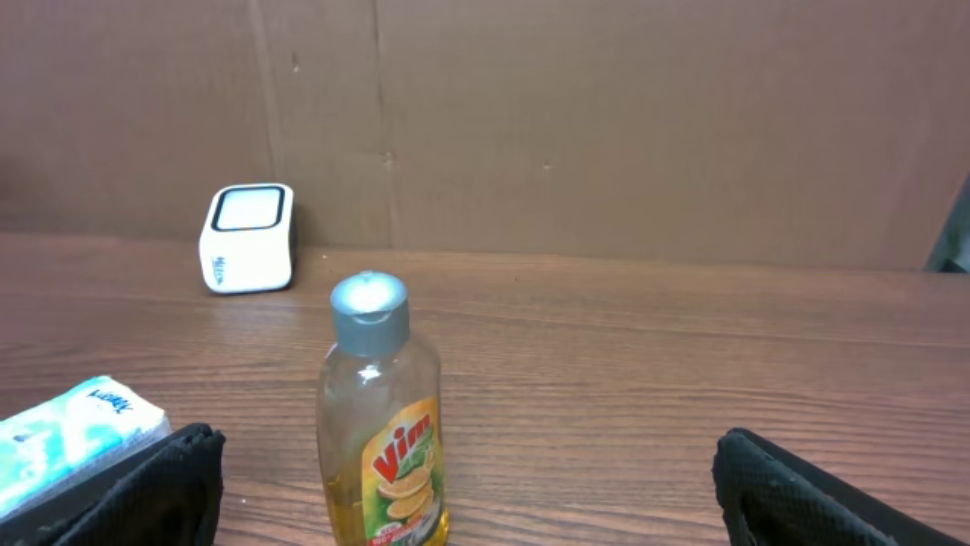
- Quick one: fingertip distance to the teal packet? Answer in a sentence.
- That's about 19.4 centimeters.
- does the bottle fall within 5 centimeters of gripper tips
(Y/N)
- N
